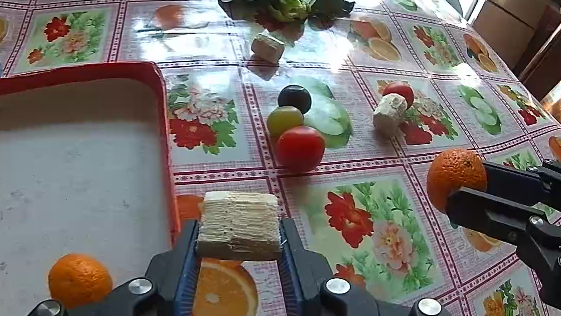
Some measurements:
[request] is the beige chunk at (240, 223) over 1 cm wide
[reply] Yes.
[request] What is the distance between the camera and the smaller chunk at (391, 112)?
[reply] 24 cm.
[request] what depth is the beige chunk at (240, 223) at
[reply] 11 cm.
